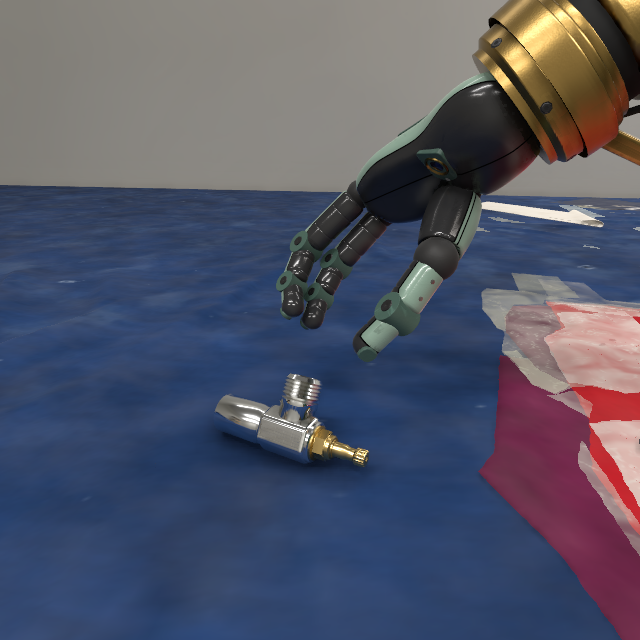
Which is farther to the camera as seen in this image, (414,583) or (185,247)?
(185,247)

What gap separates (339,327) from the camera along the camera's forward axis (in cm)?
37.2

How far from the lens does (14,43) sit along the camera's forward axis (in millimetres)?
1263

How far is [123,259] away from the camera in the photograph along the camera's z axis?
572 mm

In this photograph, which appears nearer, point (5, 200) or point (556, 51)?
point (556, 51)

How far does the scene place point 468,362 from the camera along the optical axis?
31.7 centimetres

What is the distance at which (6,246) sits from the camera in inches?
24.92

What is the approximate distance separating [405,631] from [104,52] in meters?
1.49

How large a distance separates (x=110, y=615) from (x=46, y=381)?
183 millimetres

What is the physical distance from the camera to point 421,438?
0.24 metres

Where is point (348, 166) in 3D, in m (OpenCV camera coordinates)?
(0.077, -0.415, 1.255)

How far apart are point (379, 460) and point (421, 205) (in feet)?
0.41

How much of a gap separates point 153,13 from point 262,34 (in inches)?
11.38

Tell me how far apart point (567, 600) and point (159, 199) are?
1115mm

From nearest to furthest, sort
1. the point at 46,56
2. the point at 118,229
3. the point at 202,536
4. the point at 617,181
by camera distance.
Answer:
1. the point at 202,536
2. the point at 118,229
3. the point at 617,181
4. the point at 46,56

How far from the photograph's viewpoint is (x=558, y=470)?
0.690 ft

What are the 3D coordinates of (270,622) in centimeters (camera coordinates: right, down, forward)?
(-1.6, 9.6, 14.7)

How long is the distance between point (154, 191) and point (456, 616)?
1283 millimetres

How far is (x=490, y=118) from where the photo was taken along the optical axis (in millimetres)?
172

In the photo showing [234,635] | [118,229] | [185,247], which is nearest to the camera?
[234,635]

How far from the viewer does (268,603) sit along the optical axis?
6.02 inches

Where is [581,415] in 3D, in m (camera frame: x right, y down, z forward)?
(0.142, 0.052, 0.252)

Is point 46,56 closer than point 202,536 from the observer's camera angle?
No
